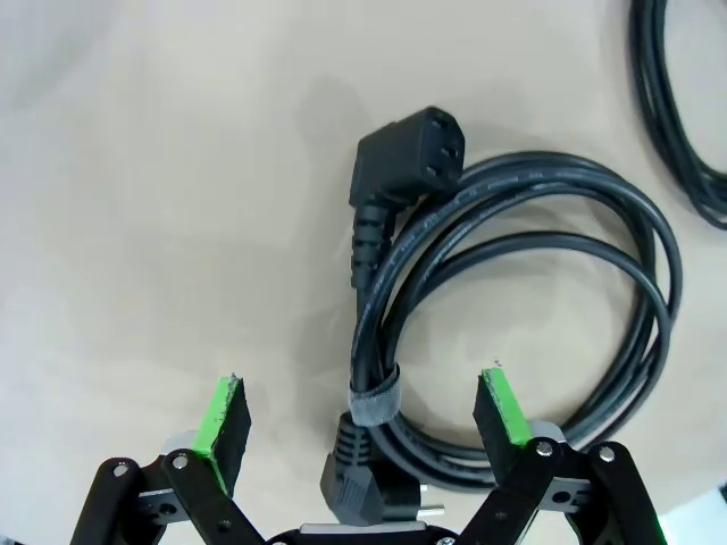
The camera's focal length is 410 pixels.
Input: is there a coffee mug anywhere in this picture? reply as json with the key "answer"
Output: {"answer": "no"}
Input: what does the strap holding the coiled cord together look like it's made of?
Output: grey fabric, maybe hook-and-loop
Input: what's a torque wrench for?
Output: it tightens a bolt or nut to a set amount of torque.
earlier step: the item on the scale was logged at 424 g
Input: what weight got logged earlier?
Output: the logged weight was 424 g.
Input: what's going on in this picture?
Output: a gripper with bright green tips is over a pale surface with a coiled black power cord in front of it and part of another dark coil at the top right.
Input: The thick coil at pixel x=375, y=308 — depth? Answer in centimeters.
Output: 13.3
